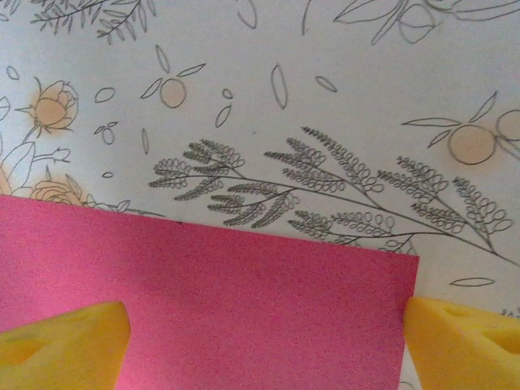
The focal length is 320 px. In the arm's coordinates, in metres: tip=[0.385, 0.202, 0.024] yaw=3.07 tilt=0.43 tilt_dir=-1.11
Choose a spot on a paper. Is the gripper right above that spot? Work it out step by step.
Paper: pixel (237, 310)
Where the gripper would land: (273, 302)
Gap right in the picture ≈ -0.012 m
Gap up in the picture ≈ -0.004 m
Picture right, in the arm's axes = (cos(yaw), sin(yaw)) = (cos(3.07), sin(3.07)) = (-0.997, 0.072)
Picture up, in the arm's axes = (-sin(yaw), cos(yaw)) = (-0.072, -0.997)
Move = gap right × picture right + gap up × picture up = -0.012 × (-0.997, 0.072) + (-0.004) × (-0.072, -0.997) = (0.012, 0.003) m
New position = tip + move = (0.385, 0.202) + (0.012, 0.003) = (0.397, 0.205) m
Distance to move = √(0.012² + 0.003²) = 0.012 m
Lined up (within 0.02 m)? 0.012 < 0.02, so yes
